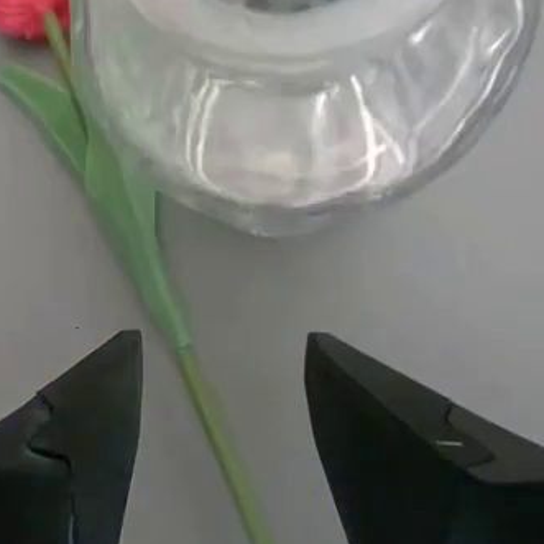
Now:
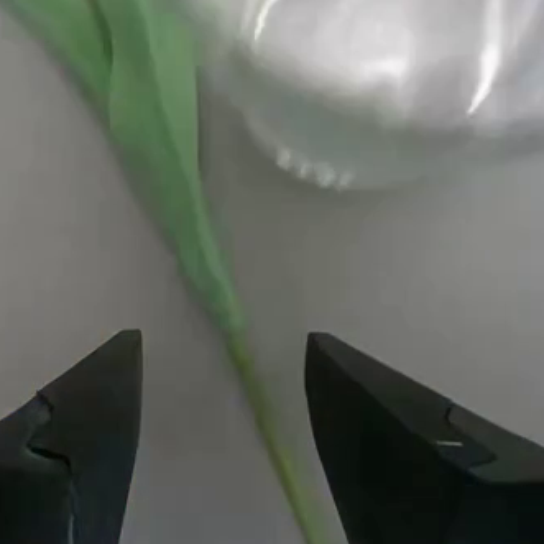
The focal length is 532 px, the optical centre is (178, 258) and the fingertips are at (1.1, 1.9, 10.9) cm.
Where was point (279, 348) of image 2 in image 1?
[223, 366]
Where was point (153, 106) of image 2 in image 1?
[118, 181]
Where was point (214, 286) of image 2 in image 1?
[165, 312]
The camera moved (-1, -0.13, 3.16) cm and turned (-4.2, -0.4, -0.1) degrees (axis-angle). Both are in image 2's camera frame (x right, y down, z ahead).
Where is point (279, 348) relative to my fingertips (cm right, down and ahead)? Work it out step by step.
In image 1: (223, 366)
Lens distortion: small
Corrected for the turn = (223, 366) rotated by (4.2, 0.4, 0.1) degrees = (226, 326)
Shift in x = 226 - 279 = -53 px
Pixels from centre = 226 - 178 = 48 px
Depth = (focal length × move right - pixels from centre × move ahead) / shift = (532 × (-1) - 48 × 3.16) / (-53) = (-532 - 151.68) / (-53) = -683.68 / (-53) = 12.9 cm
Right of the camera = (x - centre x) × depth / focal length = (279 - 178) × 12.9 / 532 = 2.4 cm
Down from the camera = (y - centre y) × depth / focal length = (348 - 258) × 12.9 / 532 = 2.2 cm
From the fingertips = (right, down, depth) - fingertips = (2.4, 2.2, 12.9) - (1.1, 1.9, 10.9) = (1.3, 0.3, 2.0) cm
Between the fingers? no
